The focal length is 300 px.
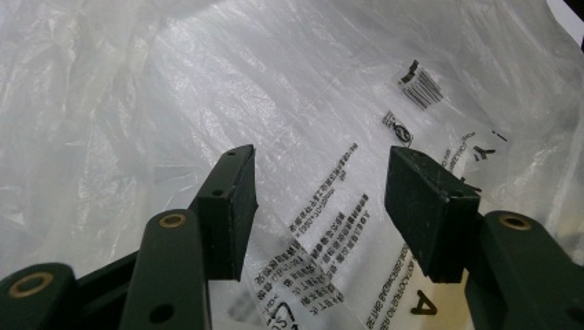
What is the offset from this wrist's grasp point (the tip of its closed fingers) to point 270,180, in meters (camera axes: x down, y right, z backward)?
(0.005, -0.019, -0.021)

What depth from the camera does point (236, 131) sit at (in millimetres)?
134

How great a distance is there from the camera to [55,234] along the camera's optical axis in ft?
0.27

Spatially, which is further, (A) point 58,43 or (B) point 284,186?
(B) point 284,186

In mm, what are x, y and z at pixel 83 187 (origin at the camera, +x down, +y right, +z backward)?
(7, -61, -87)

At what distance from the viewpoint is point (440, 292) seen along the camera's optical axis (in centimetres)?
14.8

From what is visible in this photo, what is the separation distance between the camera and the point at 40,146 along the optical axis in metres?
0.08

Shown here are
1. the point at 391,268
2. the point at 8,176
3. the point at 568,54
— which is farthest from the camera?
the point at 568,54

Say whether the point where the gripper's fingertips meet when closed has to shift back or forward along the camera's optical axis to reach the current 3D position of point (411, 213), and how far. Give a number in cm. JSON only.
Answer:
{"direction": "back", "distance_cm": 2.4}

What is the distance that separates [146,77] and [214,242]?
0.09 meters

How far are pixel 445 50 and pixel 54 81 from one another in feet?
0.69

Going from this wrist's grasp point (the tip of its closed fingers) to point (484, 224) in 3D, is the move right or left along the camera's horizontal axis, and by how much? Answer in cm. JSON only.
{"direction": "right", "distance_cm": 3.5}

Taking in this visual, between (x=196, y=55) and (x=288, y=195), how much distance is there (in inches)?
3.04

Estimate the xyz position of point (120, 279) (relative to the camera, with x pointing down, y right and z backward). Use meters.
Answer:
(0.024, -0.036, -0.062)

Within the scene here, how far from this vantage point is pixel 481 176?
0.609 ft

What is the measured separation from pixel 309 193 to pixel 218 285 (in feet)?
0.18

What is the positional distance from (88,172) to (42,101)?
0.89 inches

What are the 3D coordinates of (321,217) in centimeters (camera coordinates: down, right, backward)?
(2.4, 1.3, -13.7)

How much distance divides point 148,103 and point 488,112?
203 millimetres

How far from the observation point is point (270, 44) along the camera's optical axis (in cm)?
15.6

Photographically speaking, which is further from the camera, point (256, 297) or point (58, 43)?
point (256, 297)

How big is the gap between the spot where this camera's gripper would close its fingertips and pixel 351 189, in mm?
43

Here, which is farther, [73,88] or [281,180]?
[281,180]

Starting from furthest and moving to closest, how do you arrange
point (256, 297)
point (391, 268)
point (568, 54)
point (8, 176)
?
1. point (568, 54)
2. point (391, 268)
3. point (256, 297)
4. point (8, 176)

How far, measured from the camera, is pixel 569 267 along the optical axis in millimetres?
56

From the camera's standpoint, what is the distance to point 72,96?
0.09 meters

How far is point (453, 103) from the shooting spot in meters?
0.20
